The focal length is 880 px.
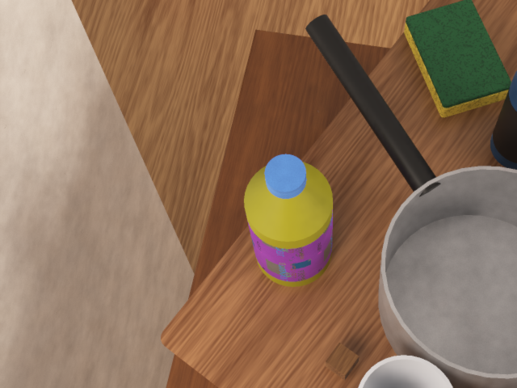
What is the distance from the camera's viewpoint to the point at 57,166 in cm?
96.5

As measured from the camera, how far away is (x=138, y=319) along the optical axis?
1.406 m

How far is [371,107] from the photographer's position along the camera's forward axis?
28.18 inches

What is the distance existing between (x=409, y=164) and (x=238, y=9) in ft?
4.602

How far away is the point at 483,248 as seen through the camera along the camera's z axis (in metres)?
0.770

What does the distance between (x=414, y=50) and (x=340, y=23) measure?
46.47 inches

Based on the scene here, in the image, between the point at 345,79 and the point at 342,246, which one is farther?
the point at 342,246

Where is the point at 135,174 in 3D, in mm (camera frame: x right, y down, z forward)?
(-177, -28, 1258)

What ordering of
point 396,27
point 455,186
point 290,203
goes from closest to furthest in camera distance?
point 290,203 → point 455,186 → point 396,27

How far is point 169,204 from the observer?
185.4 centimetres

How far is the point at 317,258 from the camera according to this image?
2.374 ft

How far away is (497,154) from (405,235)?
0.395 ft

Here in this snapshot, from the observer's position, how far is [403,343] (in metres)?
0.691

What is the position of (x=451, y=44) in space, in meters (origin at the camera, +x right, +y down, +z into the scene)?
(0.183, -0.142, 0.829)

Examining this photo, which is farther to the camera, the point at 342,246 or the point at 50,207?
the point at 50,207

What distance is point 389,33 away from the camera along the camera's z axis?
1981 millimetres

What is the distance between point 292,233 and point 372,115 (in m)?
0.127
